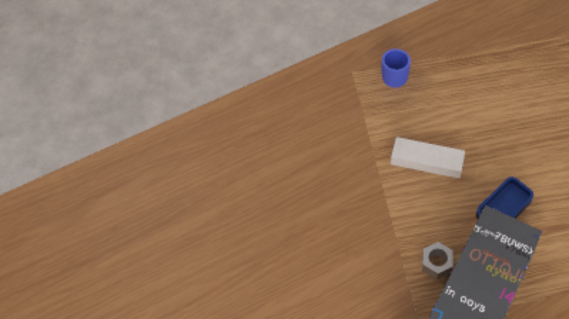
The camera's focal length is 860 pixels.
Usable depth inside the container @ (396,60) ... 29 mm
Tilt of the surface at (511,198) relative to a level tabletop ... 1 deg
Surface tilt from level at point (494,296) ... 0 deg
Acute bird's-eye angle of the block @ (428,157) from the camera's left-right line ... 16 deg
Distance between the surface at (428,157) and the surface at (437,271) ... 143 mm
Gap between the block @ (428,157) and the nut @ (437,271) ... 94 mm
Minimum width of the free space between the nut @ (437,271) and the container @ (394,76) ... 223 mm
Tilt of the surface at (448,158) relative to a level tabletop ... 0 deg
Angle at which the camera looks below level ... 58 deg
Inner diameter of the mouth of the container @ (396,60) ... 30 mm
